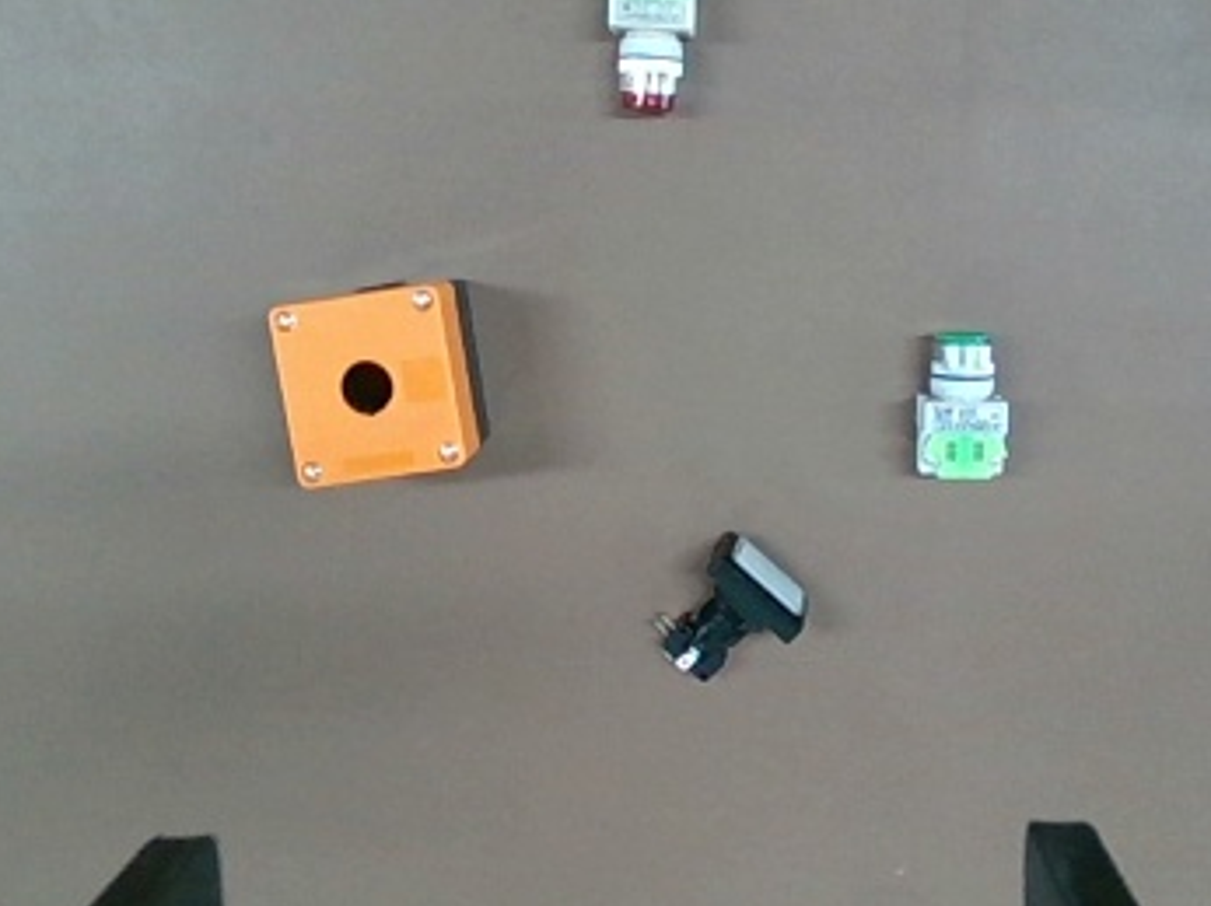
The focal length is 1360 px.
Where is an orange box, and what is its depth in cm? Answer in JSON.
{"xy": [376, 365], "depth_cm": 56.1}
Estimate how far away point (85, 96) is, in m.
0.607
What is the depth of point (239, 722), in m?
0.638
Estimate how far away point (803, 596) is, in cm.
61.7
